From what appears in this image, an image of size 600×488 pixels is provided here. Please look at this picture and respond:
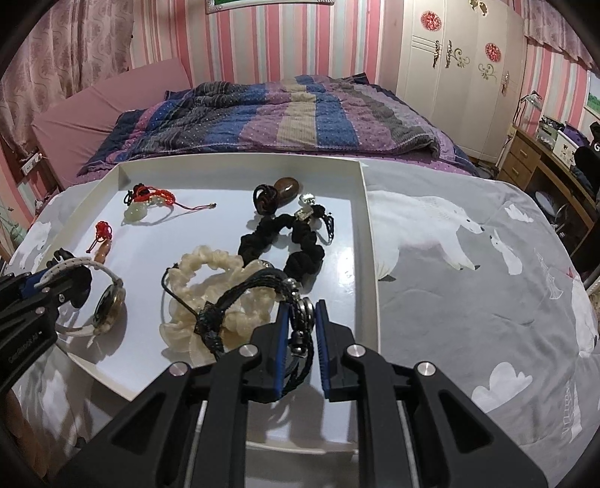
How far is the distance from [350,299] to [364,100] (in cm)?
154.9

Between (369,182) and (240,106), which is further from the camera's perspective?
(240,106)

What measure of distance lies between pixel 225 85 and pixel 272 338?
1732mm

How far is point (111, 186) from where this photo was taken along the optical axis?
0.777ft

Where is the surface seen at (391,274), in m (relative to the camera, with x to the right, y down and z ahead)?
(0.073, 0.022, 0.174)

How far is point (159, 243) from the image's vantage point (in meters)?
0.19

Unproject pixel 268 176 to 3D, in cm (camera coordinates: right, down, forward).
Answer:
(-3.3, -7.4, 23.6)

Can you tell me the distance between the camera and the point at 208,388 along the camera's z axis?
0.197 feet

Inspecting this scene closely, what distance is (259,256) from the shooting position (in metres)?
0.18

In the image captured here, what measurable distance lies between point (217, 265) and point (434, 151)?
1021mm

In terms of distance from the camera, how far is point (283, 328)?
0.307ft

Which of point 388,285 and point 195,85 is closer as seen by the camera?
point 388,285

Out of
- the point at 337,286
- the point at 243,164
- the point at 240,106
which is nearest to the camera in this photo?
the point at 337,286

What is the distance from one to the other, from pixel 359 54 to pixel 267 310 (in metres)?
2.78

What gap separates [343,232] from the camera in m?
0.20

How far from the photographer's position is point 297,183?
0.758 ft

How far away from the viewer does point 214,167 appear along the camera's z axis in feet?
0.77

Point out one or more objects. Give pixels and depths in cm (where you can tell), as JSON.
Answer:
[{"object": "black cord bracelet", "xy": [259, 296]}, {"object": "white wardrobe", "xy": [461, 75]}, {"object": "cream scrunchie", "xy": [217, 296], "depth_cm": 12.8}, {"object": "striped quilt", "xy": [285, 112], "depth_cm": 105.0}, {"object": "white tray", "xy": [366, 240], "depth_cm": 16.5}]
